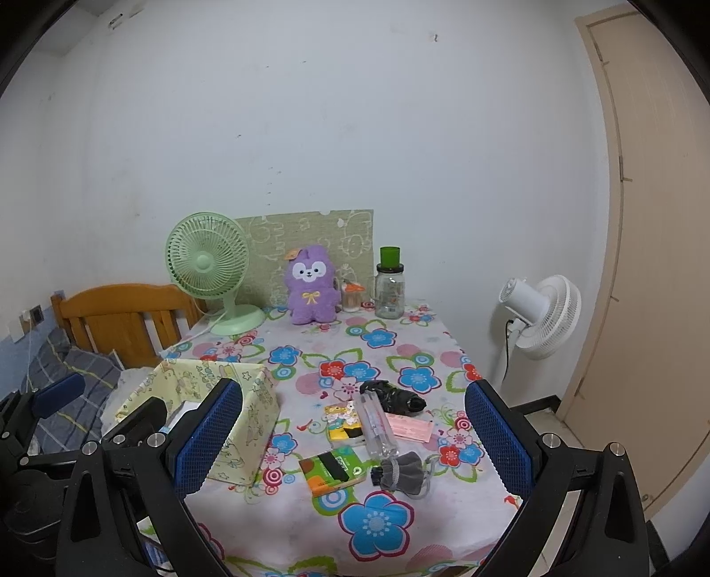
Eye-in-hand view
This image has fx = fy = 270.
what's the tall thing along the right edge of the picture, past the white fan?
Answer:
a door
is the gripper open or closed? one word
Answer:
open
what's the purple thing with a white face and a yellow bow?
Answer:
a plush toy
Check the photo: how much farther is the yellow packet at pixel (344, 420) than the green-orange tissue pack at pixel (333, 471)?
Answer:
8.5 cm
